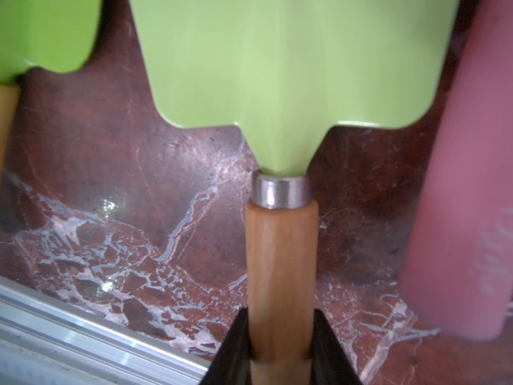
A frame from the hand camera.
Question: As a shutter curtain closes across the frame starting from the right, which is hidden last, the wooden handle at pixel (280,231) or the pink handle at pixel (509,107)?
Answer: the wooden handle

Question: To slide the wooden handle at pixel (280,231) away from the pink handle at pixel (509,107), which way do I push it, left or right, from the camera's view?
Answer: left

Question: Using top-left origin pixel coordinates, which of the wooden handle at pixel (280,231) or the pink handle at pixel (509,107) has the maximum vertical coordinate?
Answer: the wooden handle

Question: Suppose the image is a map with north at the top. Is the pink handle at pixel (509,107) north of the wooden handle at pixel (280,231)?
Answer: yes

